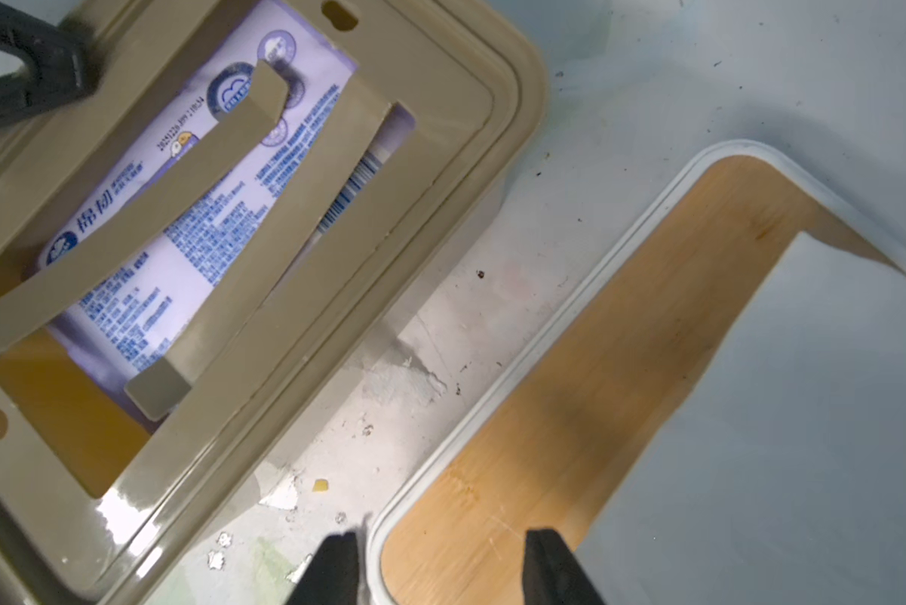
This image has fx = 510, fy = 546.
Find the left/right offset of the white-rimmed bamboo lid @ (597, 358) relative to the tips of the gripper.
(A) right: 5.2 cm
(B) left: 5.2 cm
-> (A)
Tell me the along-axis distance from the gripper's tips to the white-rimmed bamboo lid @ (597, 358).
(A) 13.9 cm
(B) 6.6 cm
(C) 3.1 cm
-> (B)
